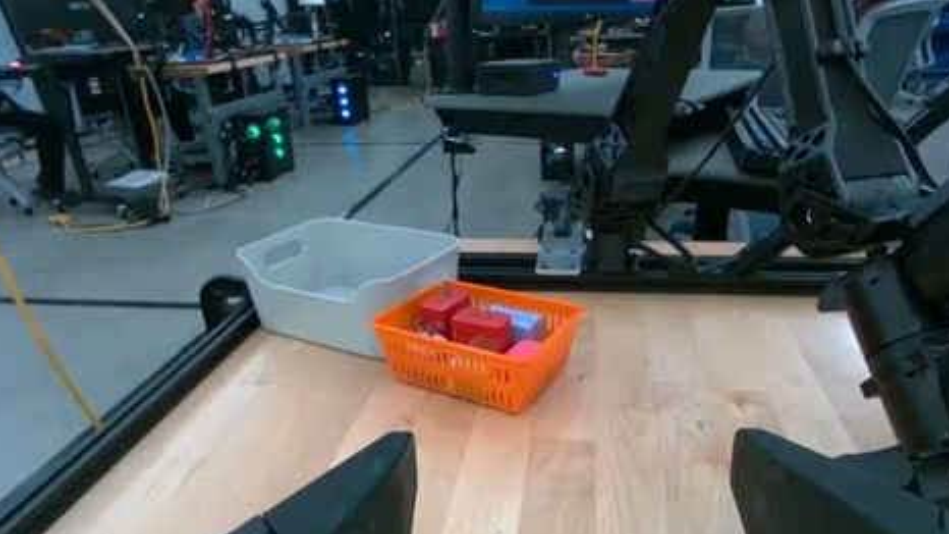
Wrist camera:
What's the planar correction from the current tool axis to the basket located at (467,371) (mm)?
46 millimetres left and 148 millimetres down
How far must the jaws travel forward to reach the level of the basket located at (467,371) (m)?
0.384 metres
